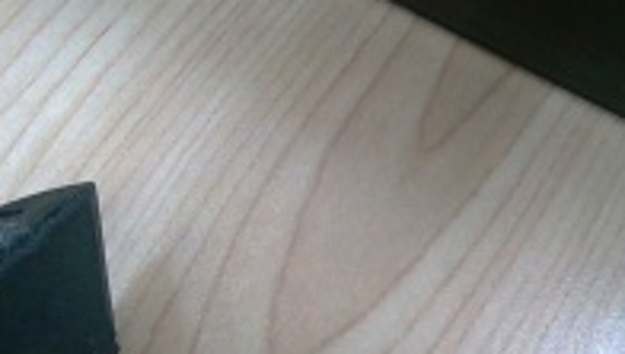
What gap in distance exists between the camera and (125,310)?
0.099m

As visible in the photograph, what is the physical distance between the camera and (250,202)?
10.5cm

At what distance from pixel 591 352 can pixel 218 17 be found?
8.0 cm

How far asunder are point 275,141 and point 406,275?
0.029m

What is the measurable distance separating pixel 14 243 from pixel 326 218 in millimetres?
44

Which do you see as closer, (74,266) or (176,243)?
(74,266)

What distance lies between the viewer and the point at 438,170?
10.4 cm

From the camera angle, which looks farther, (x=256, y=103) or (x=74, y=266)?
(x=256, y=103)

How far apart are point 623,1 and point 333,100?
0.149ft

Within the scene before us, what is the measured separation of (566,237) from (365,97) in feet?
0.125

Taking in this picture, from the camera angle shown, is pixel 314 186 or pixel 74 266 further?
pixel 314 186

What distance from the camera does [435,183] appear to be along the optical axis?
103mm

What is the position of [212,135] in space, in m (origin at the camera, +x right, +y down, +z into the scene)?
(-0.015, -0.006, 0.110)

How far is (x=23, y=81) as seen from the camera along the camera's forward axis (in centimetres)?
11.8

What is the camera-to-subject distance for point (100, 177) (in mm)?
109

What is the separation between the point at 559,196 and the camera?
3.97 inches

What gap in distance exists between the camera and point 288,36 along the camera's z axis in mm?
117

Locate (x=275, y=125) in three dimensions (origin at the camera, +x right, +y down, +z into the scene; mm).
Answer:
(-5, -8, 110)

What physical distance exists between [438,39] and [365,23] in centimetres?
1.3

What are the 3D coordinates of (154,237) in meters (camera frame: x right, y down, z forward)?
(-0.023, 0.009, 0.103)

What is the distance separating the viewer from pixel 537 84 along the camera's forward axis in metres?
0.109
